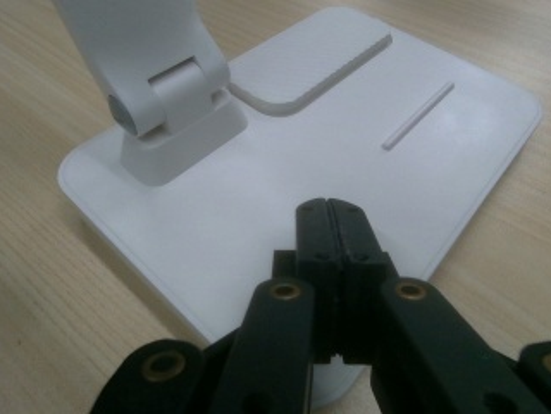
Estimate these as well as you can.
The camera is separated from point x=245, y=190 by 13 cm.
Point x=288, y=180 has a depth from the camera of 13 cm.
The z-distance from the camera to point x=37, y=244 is 14 cm.
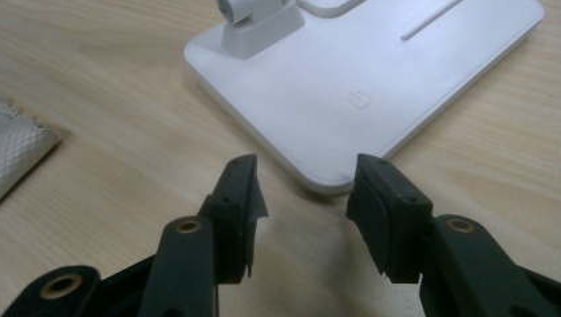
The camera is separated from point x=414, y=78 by 14 cm.
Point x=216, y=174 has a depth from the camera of 13 cm.
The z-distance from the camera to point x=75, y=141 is 15 cm.
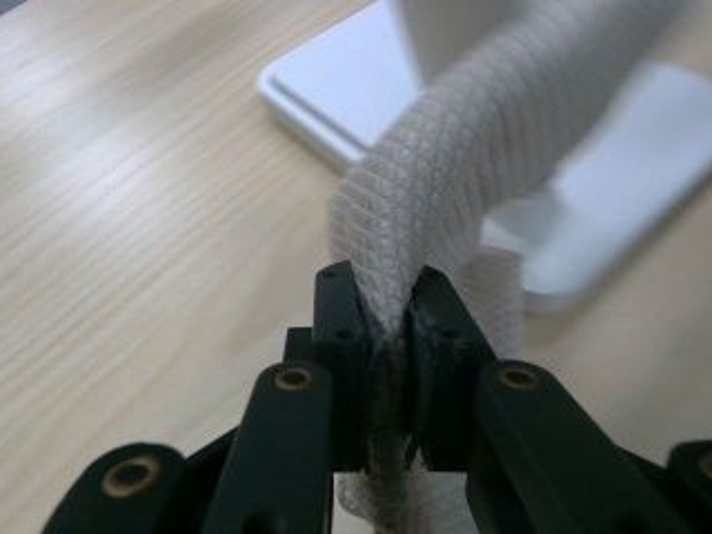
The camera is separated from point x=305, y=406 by 6 cm.
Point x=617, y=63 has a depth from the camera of 9 cm.
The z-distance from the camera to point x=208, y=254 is 20 cm.
